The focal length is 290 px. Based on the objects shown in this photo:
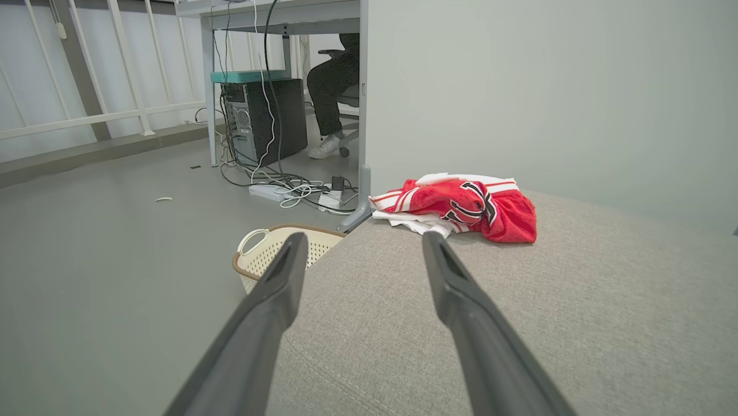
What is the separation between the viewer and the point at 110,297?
2.784 ft

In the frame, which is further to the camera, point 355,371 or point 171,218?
point 171,218

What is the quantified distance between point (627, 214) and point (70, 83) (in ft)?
8.79

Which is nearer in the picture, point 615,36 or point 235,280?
point 615,36

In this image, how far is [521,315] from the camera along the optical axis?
261mm

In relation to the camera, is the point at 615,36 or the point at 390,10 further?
the point at 390,10

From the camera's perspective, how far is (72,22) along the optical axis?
61.77 inches

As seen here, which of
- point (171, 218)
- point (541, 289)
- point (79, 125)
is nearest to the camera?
point (541, 289)

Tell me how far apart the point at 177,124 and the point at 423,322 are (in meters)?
2.66

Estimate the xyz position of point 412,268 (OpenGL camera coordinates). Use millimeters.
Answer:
(48, -67, -324)

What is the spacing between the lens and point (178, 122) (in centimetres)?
227.8

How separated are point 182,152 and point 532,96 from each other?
218.5cm

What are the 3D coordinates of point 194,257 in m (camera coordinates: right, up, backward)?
(-0.599, -0.172, -1.005)

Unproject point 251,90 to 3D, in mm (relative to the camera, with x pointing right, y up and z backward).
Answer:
(-612, 612, -1508)

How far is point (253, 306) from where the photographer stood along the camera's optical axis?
7.3 centimetres

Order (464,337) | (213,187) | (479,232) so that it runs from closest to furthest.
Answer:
(464,337) → (479,232) → (213,187)

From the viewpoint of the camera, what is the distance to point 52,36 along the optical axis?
1.55 m

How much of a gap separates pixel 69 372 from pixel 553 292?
0.99 meters

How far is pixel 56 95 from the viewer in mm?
1662

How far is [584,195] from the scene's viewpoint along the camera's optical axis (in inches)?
28.25

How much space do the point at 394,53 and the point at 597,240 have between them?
69.8 centimetres

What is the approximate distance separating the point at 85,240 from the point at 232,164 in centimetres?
83.5

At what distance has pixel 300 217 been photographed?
1.22m
